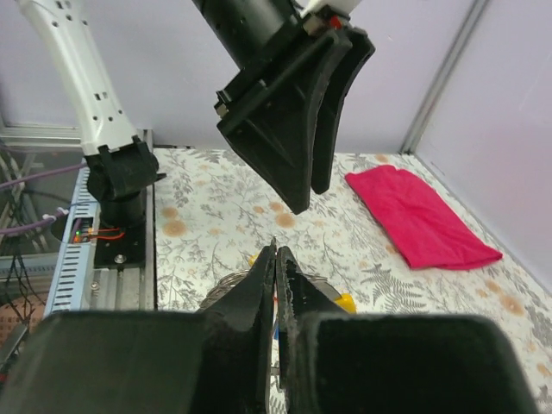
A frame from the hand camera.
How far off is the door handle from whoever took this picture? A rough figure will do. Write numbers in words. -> door handle not found
